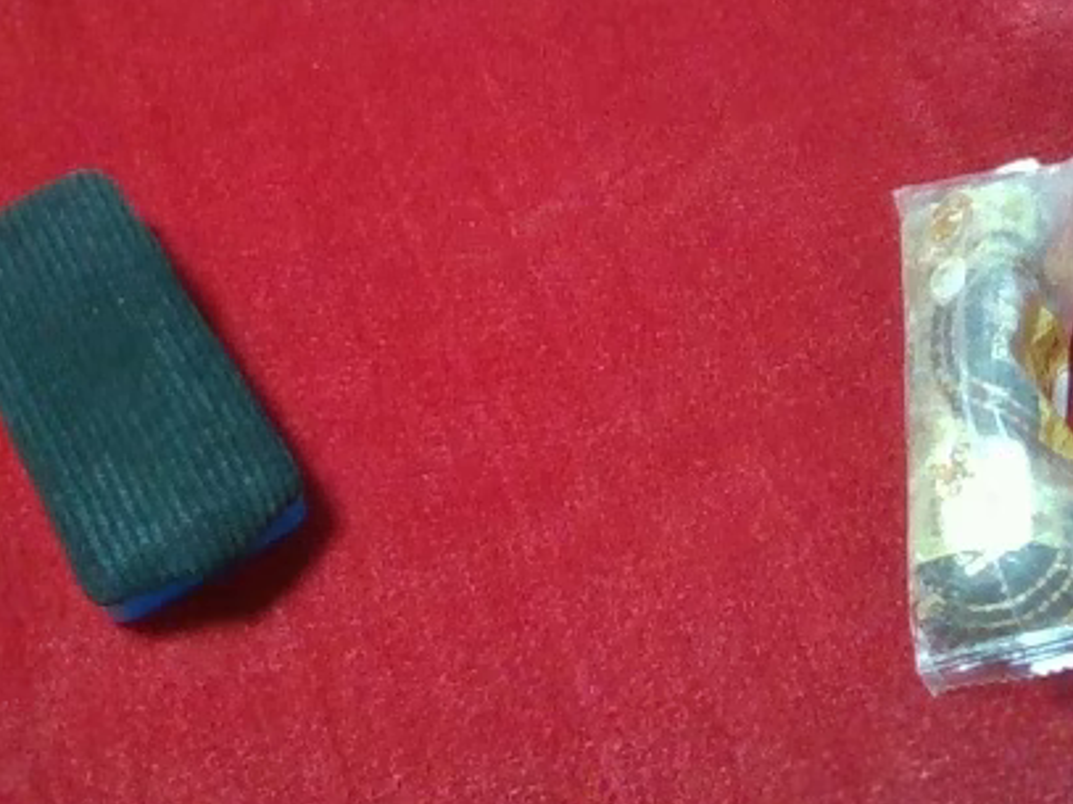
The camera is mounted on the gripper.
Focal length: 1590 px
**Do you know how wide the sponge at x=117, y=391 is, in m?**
Maybe 0.054m.

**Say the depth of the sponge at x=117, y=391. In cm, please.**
It's 38.1cm away.

